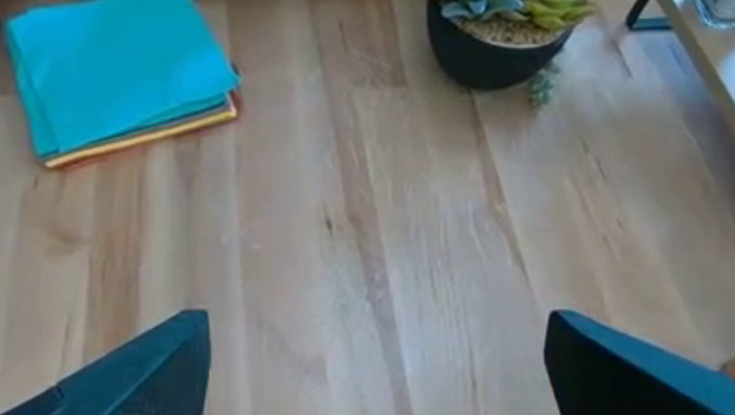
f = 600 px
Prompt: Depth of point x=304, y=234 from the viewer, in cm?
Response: 37.1cm or so.

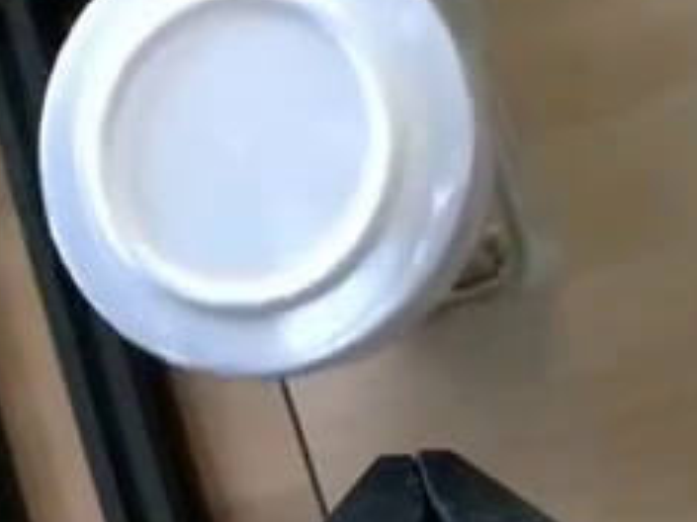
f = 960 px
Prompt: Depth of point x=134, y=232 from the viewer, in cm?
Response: 9.3cm or so.

